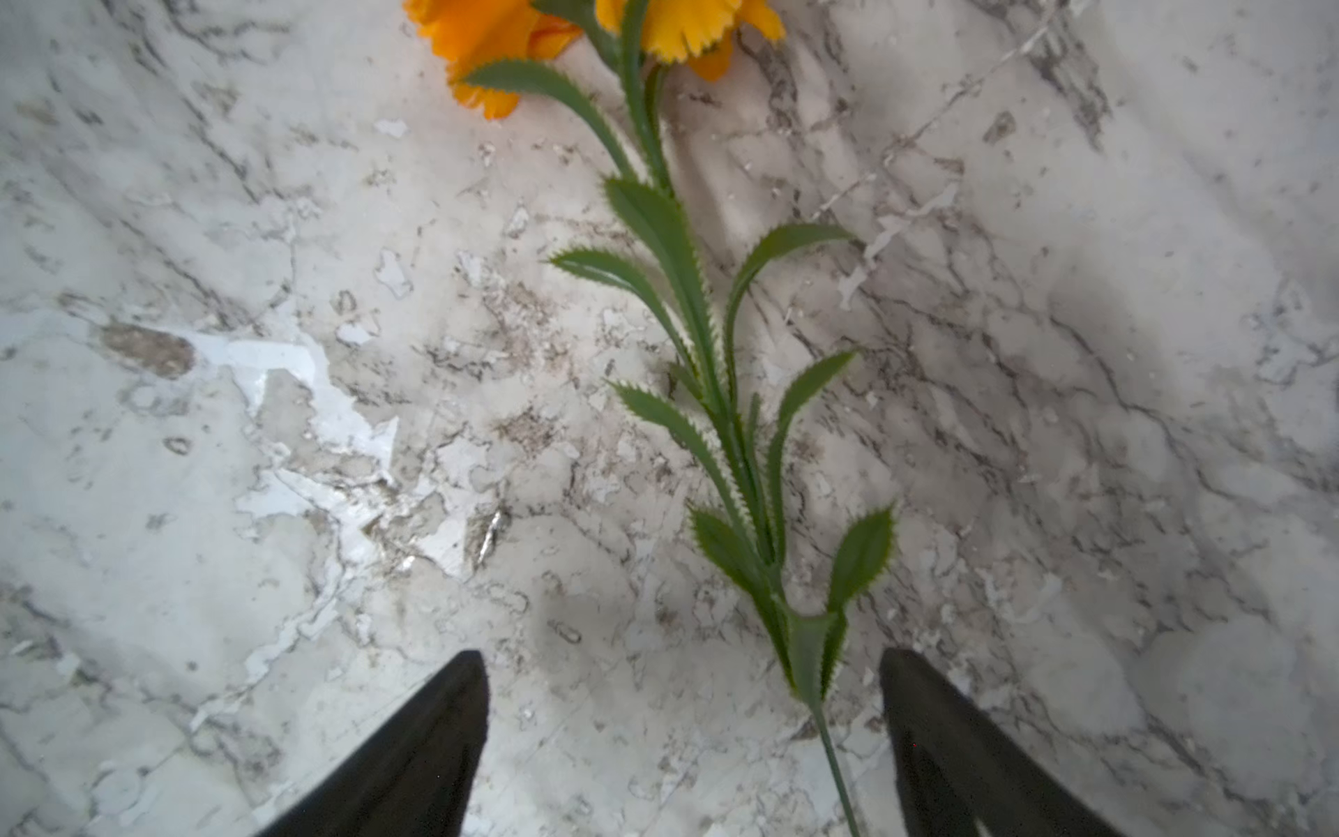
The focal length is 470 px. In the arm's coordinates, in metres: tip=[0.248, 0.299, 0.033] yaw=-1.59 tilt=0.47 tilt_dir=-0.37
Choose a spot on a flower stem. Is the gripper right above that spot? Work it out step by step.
Flower stem: pixel (820, 719)
Spot straight below the gripper: (658, 624)
Error right in the picture: about 0.045 m
Error up in the picture: about -0.027 m
Picture right, in the arm's axes = (cos(yaw), sin(yaw)) = (cos(-1.59), sin(-1.59)) = (-0.019, -1.000)
Picture up, in the arm's axes = (-sin(yaw), cos(yaw)) = (1.000, -0.019)
Move = error right * picture right + error up * picture up = 0.045 * (-0.019, -1.000) + (-0.027) * (1.000, -0.019) = (-0.028, -0.044) m
New position = tip + move = (0.248, 0.299) + (-0.028, -0.044) = (0.220, 0.255) m
Length of the move = sqrt((-0.028)^2 + (-0.044)^2) = 0.052 m
Lined up (within 0.02 m)? 0.052 >= 0.02, so no
